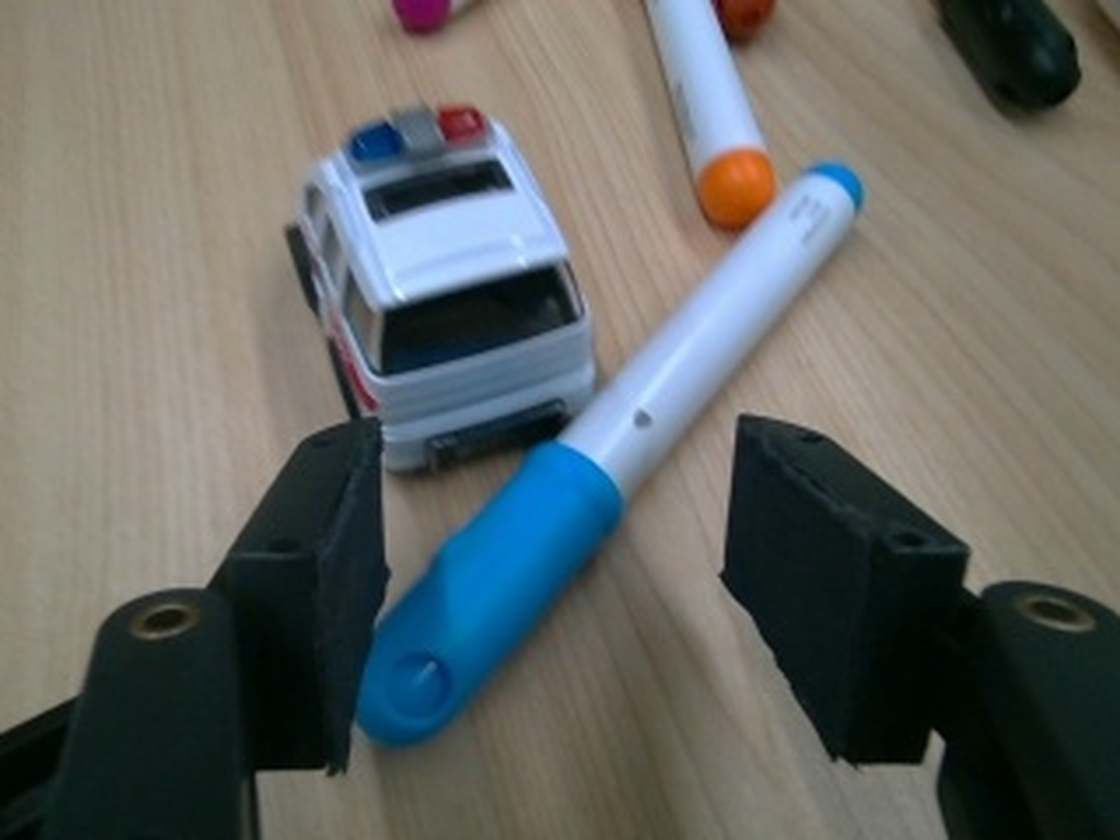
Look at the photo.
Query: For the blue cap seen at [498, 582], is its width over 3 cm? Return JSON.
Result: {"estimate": false}
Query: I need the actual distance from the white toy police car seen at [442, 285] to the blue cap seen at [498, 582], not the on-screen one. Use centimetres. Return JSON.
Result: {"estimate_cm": 4.1}
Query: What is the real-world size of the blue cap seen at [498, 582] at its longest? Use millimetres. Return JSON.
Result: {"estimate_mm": 47}
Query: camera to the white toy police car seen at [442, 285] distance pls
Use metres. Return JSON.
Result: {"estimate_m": 0.101}
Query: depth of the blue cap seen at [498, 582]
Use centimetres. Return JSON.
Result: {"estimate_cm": 10.3}
